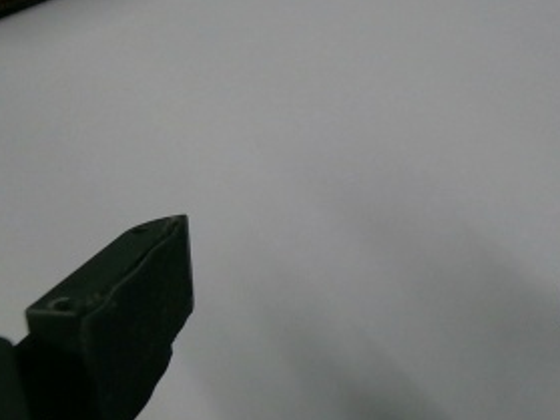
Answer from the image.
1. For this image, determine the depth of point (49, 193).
~23.2 cm
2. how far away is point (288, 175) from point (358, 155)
~3.5 cm
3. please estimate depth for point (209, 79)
~26.3 cm
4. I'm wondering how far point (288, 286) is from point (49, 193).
~13.6 cm
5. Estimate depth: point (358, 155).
~20.6 cm
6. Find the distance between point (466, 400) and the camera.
~13.6 cm
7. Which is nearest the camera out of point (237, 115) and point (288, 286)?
point (288, 286)
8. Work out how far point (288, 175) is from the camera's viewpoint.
~20.8 cm
